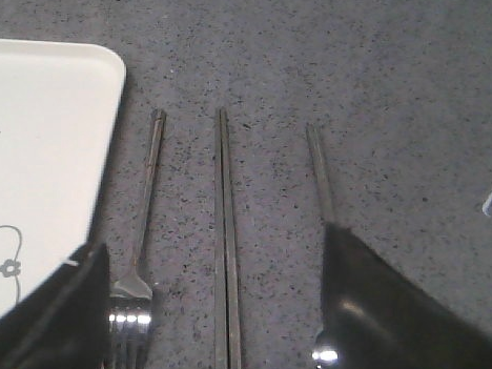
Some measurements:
Does the fork at 122,366 lie closer than 9 cm to the tips of the claw?
[A] Yes
[B] No
-> B
Teleop check: in the wrist view, should I jog up or down to line up with the thin shiny utensil at 227,308, and how far?
[A] down by 11 cm
[B] up by 11 cm
-> A
how far forward along the gripper's pointing direction is the thin shiny utensil at 227,308 relative to the finger tips
[A] 13 cm
[B] 7 cm
[C] 51 cm
[D] 26 cm
-> A
